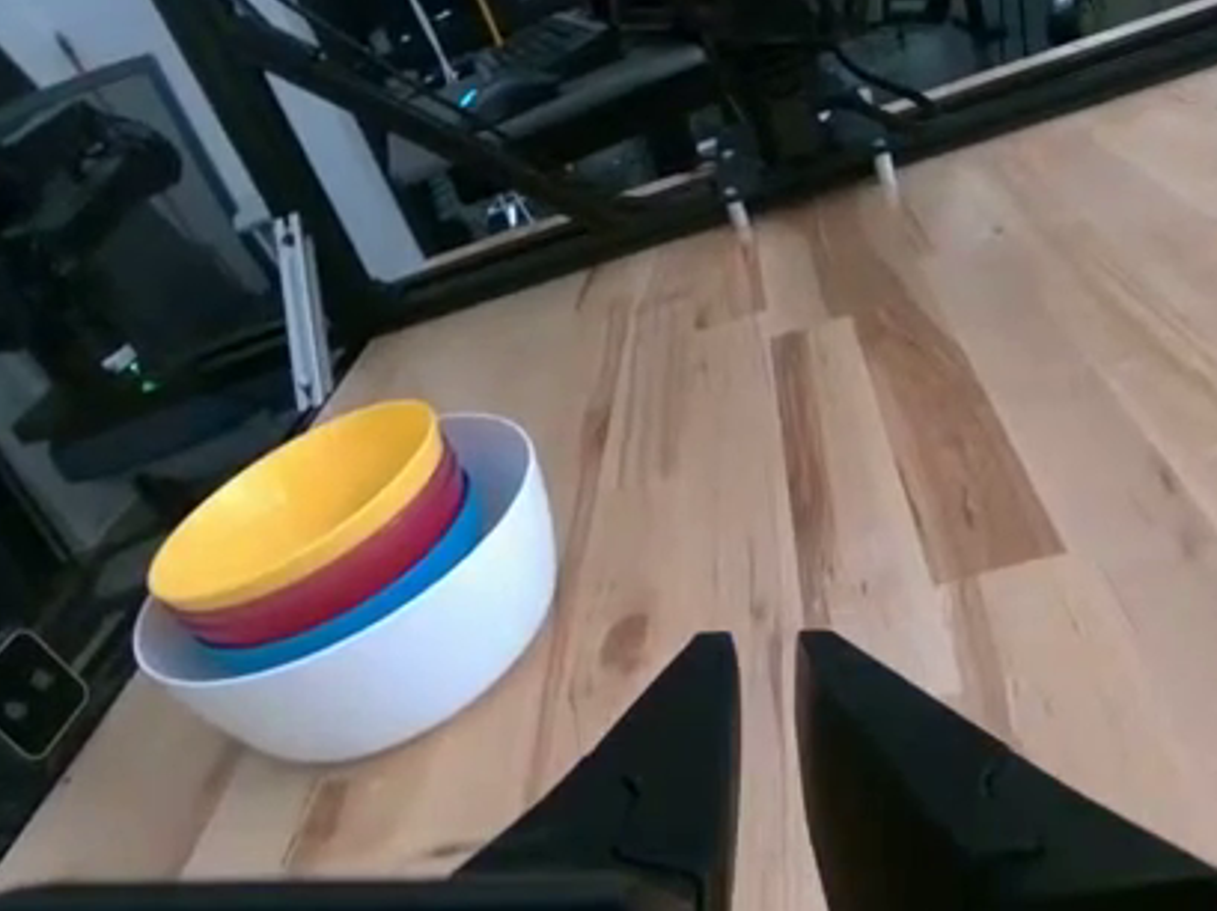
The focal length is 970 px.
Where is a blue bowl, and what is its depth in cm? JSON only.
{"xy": [260, 659], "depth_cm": 31.8}
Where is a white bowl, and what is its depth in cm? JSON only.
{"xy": [331, 707], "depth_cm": 30.4}
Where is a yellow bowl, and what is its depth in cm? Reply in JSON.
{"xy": [313, 498], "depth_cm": 39.3}
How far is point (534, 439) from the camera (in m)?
0.51
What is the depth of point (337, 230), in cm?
71.0
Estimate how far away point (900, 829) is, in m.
0.07
